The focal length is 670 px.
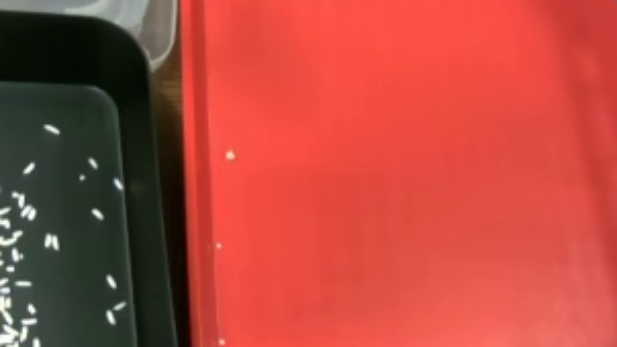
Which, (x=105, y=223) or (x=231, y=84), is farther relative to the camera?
(x=231, y=84)

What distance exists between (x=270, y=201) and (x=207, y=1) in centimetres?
11.8

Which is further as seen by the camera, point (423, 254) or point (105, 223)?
point (423, 254)

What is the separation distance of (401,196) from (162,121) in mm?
131

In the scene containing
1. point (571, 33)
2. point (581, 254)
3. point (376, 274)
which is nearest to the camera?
point (376, 274)

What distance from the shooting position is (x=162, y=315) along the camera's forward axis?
0.27 metres

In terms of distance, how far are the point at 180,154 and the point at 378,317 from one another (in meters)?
0.13

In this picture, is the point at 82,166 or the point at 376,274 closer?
the point at 82,166

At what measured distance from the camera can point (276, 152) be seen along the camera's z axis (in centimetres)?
34.5

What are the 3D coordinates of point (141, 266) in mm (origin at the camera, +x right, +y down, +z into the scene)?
(-74, 41, 289)

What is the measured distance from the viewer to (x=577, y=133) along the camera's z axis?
42.5 cm

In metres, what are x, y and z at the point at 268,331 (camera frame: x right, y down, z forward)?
(-0.019, 0.074, 0.303)

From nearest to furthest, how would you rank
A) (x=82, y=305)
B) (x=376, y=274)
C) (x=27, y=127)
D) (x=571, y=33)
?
(x=82, y=305) < (x=27, y=127) < (x=376, y=274) < (x=571, y=33)

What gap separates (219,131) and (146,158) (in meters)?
0.05

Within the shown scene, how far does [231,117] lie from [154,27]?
6.0 centimetres

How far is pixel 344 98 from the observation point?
1.223ft

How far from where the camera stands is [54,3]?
0.32 metres

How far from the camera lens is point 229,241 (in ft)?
1.03

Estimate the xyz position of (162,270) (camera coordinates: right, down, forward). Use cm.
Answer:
(-6.1, 4.0, 27.1)

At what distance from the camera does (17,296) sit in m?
0.27

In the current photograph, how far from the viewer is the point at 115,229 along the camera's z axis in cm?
29.9

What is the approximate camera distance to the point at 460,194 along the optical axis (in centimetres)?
37.4

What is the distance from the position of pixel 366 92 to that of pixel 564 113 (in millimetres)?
138
